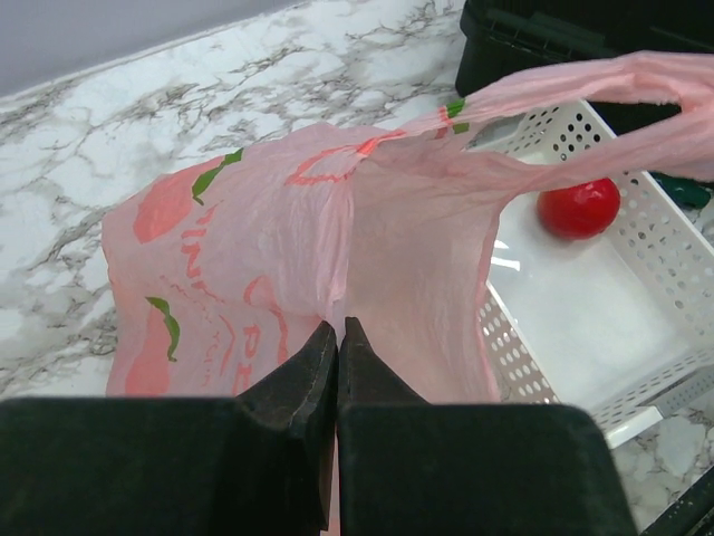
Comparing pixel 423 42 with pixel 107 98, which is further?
pixel 423 42

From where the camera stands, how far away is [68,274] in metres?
0.415

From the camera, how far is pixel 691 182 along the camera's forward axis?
493 millimetres

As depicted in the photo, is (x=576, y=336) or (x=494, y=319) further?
(x=576, y=336)

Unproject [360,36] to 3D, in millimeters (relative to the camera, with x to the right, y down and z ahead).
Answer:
(1, -315, 577)

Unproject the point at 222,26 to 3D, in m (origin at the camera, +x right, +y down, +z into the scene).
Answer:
(-0.180, -0.323, 0.566)

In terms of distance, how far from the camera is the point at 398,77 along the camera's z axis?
21.73 inches

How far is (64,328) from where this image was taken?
39.3cm

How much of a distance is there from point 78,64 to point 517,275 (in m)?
0.563

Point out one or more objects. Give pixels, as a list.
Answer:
- bag (336, 223)

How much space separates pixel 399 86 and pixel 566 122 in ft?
0.664

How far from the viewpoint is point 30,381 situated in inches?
14.68

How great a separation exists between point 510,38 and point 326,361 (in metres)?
0.448

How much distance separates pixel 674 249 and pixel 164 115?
55.7cm

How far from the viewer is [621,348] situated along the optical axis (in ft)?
1.394

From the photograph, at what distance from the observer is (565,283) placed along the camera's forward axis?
44.8cm

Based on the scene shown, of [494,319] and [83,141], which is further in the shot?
[83,141]

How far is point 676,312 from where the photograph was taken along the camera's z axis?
0.433 m
